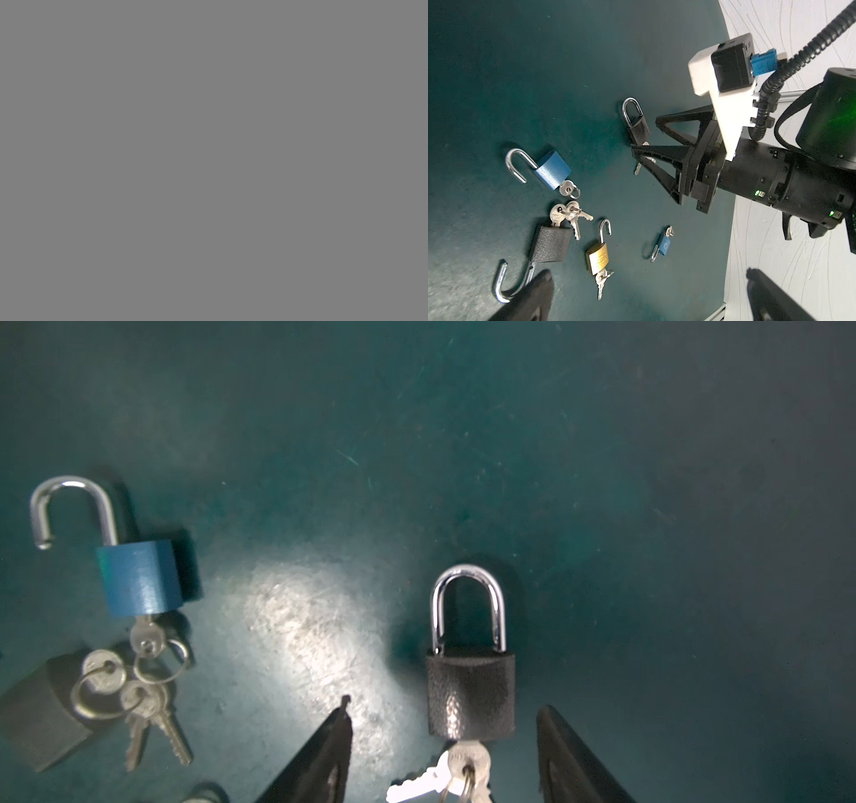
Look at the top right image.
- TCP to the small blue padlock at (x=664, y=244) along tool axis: 8 in.
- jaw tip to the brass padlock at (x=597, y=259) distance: 6 in.
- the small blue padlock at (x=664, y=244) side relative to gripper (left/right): Right.
